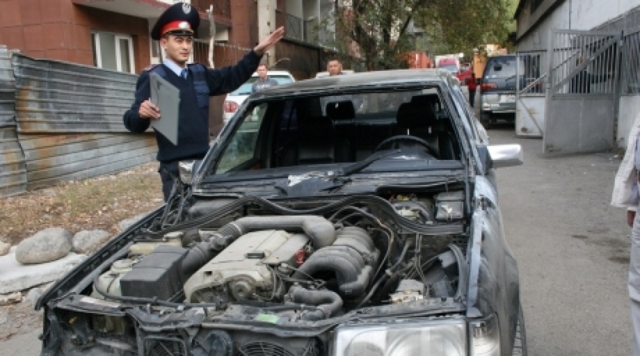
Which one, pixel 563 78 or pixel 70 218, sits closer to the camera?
pixel 70 218

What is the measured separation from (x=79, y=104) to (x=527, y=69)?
10.7 metres

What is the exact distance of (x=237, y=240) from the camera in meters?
2.62

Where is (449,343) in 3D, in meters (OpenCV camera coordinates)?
(0.42, 0.54, 1.80)

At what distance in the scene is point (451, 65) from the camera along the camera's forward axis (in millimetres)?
32500

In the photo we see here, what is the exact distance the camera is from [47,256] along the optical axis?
16.0ft

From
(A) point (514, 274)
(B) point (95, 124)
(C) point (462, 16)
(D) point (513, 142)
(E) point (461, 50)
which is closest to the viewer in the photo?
(A) point (514, 274)

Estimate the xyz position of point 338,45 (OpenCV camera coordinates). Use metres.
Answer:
(0.58, -4.07, 16.95)

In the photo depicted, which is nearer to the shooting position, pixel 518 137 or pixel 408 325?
pixel 408 325

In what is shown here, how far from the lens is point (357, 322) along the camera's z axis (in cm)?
186

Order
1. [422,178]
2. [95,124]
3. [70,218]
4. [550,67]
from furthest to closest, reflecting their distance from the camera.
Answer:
[550,67] > [95,124] > [70,218] > [422,178]

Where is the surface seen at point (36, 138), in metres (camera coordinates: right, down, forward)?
(-3.74, -0.52, 7.29)

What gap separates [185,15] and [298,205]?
182 cm

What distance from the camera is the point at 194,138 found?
4.11 m

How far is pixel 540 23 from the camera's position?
72.7ft

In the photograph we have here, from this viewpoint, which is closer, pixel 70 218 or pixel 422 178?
pixel 422 178

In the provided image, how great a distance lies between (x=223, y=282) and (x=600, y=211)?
568 centimetres

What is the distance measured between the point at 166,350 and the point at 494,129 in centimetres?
1507

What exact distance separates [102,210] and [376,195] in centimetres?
463

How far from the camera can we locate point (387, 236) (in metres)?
2.69

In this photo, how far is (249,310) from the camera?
2043 millimetres

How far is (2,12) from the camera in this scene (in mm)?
10188

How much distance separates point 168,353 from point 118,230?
418 cm
